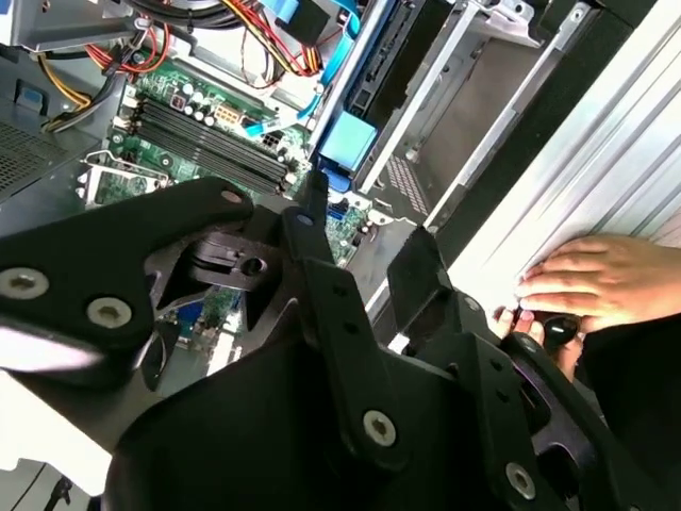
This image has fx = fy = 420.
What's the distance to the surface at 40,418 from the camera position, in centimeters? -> Roughly 6.0 cm from the viewpoint.
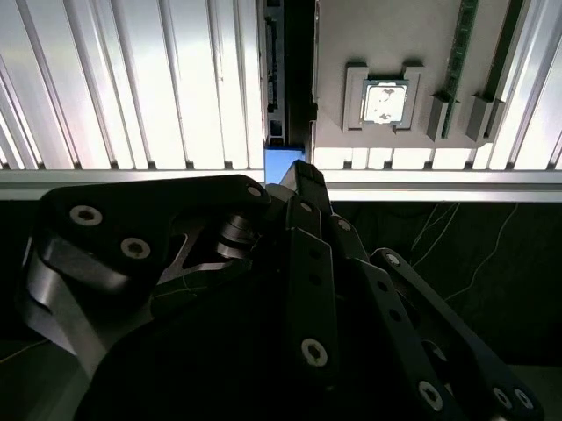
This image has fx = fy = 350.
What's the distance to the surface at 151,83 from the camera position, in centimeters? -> Roughly 31.4 cm from the viewpoint.
